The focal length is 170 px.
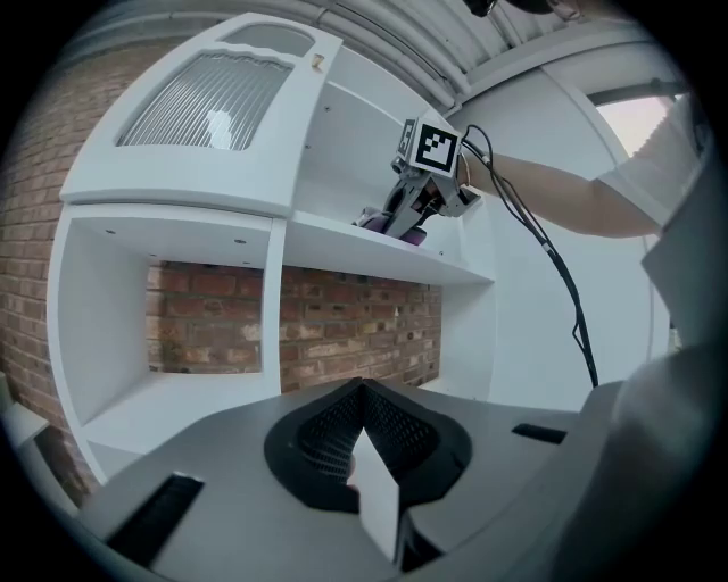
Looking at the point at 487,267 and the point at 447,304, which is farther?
the point at 447,304

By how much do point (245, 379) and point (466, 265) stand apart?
1.946 feet

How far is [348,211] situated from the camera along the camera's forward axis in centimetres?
49.8

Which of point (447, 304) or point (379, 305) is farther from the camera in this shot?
point (447, 304)

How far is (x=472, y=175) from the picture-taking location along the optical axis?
0.214 m

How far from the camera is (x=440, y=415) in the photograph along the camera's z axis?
0.058 metres

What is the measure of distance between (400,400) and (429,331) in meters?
0.838

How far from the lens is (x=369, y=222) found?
0.261 metres

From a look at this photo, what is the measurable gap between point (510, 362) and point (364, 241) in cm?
68.6

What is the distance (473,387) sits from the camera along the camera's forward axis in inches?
23.53

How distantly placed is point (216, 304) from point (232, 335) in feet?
0.299

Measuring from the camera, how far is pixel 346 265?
1.319 feet

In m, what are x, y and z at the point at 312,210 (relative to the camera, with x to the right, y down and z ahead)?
(-0.141, -0.219, 0.432)

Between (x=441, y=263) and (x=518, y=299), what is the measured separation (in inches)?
16.66

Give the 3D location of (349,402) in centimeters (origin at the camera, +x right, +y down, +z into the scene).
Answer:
(-0.8, 6.3, 8.6)

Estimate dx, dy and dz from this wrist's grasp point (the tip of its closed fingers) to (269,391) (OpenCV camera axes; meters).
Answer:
(-0.105, 0.049, 0.037)

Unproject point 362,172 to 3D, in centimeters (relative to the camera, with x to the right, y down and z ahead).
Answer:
(-0.7, -37.7, 48.0)

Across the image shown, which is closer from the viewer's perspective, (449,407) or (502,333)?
(449,407)

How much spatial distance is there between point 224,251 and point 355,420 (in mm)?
279

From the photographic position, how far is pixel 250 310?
404 mm

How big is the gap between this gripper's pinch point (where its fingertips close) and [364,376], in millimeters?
558

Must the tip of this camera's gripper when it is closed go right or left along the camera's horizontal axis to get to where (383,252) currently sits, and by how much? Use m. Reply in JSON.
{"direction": "right", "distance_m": 0.026}

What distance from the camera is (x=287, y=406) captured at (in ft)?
0.225

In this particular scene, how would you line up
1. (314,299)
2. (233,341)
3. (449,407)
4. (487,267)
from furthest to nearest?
(487,267), (314,299), (233,341), (449,407)

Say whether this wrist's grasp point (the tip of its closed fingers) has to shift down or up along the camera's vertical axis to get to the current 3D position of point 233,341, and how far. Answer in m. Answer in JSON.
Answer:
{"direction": "down", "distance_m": 0.078}

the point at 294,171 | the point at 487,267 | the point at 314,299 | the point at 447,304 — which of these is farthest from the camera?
the point at 447,304

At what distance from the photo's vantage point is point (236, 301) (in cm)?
38.4
